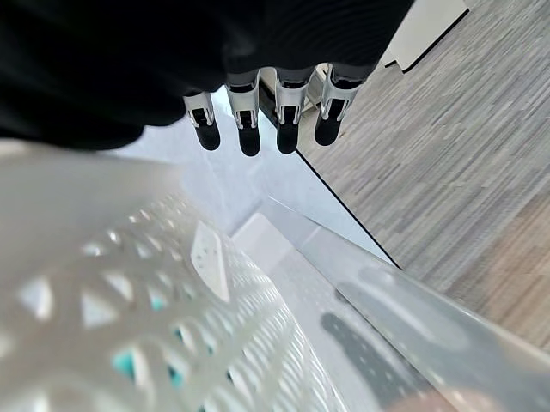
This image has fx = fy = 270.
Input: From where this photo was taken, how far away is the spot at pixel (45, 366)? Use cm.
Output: I'd estimate 9.8 centimeters.
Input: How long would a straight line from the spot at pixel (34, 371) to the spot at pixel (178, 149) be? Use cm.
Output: Somewhere around 47.5 centimeters.
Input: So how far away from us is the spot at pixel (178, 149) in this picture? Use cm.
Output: I'd estimate 52.2 centimeters.
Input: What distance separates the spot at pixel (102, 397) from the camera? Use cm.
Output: Maybe 10.7 centimeters.
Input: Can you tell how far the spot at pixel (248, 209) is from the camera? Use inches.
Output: 21.8 inches or so.
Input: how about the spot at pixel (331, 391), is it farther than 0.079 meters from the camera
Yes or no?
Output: Yes
